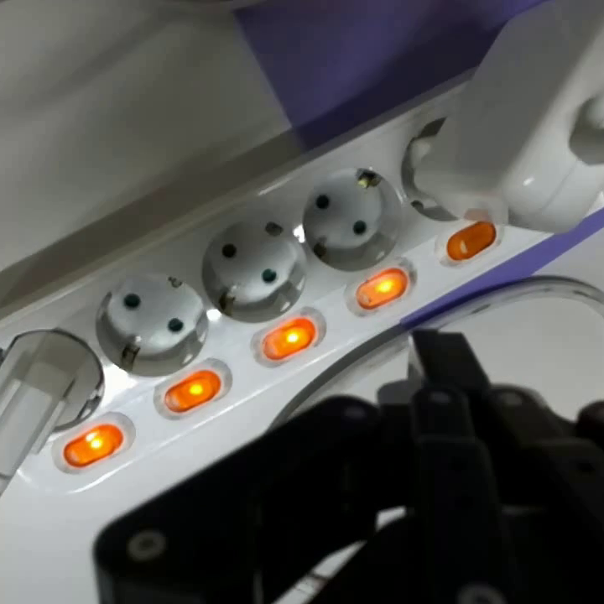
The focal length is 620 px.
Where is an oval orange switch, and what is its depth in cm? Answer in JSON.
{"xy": [195, 391], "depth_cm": 23.7}
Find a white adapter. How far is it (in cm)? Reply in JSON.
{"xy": [582, 61], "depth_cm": 16.3}
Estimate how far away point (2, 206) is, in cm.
23.8
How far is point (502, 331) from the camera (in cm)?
30.7
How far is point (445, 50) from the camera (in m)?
0.266
